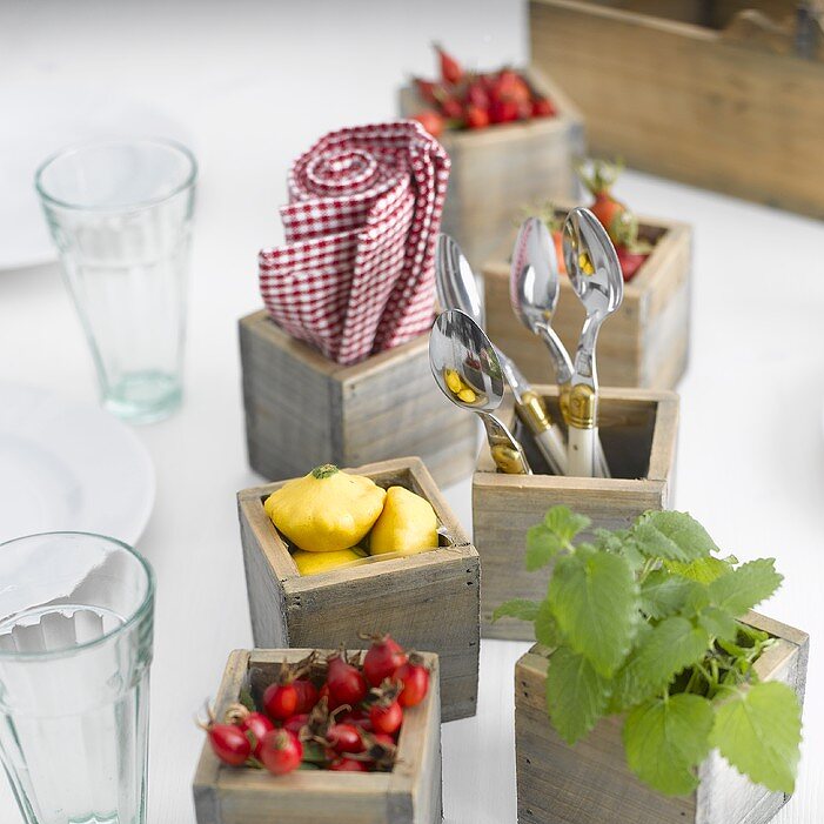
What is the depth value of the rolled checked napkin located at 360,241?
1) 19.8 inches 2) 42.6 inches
2) 42.6 inches
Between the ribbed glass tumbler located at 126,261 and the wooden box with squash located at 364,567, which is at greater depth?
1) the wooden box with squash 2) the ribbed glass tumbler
2) the ribbed glass tumbler
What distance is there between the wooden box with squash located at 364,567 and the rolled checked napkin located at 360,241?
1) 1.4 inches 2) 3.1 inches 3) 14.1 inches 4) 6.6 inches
4) 6.6 inches
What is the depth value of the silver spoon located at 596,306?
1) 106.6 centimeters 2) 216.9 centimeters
1) 106.6 centimeters
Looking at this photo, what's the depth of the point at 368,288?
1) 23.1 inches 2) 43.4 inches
2) 43.4 inches
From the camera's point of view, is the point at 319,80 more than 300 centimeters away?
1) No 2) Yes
1) No
